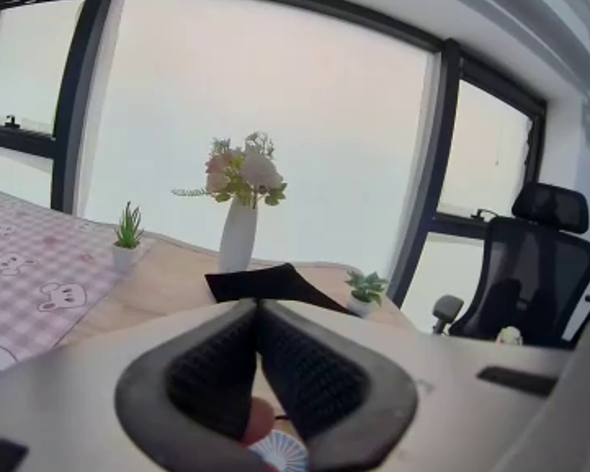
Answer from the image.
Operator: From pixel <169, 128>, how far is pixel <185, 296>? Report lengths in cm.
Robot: 77.8 centimeters
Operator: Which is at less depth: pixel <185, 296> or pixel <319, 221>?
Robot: pixel <185, 296>
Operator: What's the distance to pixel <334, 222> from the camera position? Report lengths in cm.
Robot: 116.1 centimeters
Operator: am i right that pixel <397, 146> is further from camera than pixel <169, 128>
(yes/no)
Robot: yes
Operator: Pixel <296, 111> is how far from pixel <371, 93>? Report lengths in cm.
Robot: 37.0 centimeters
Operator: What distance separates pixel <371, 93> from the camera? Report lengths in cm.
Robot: 99.4 centimeters
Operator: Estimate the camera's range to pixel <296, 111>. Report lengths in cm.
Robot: 96.1 centimeters
